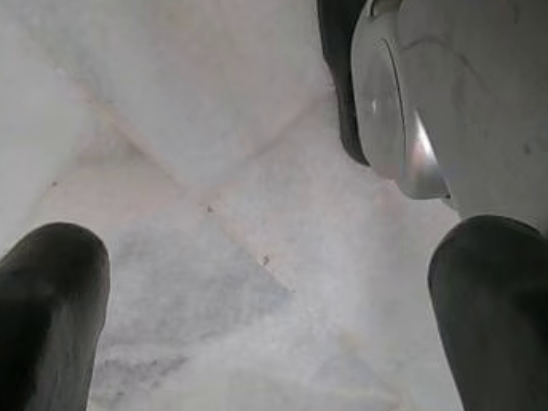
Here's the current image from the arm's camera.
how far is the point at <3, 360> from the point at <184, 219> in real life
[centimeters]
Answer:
54.9 cm.
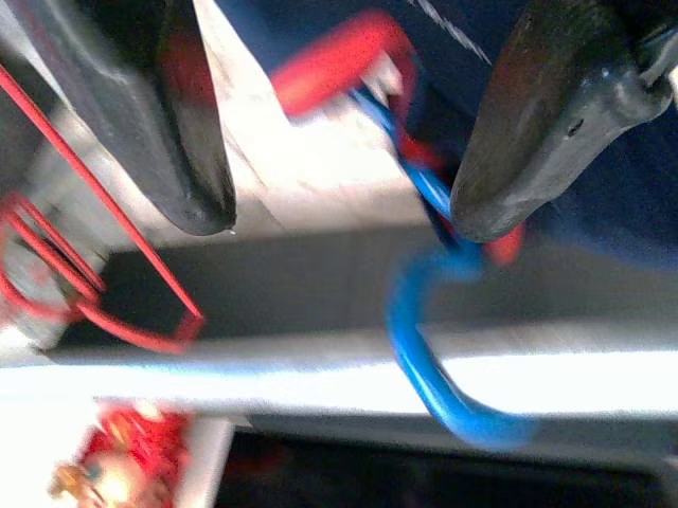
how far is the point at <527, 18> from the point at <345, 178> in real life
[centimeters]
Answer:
99.5 cm.
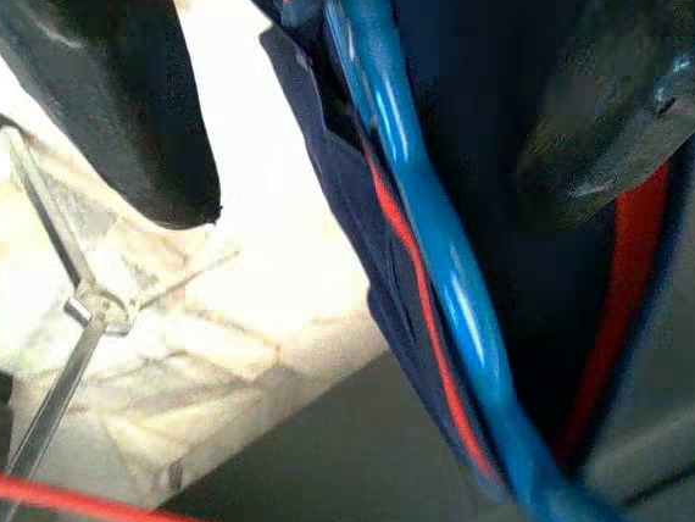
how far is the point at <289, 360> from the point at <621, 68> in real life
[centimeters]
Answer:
105.3 cm.
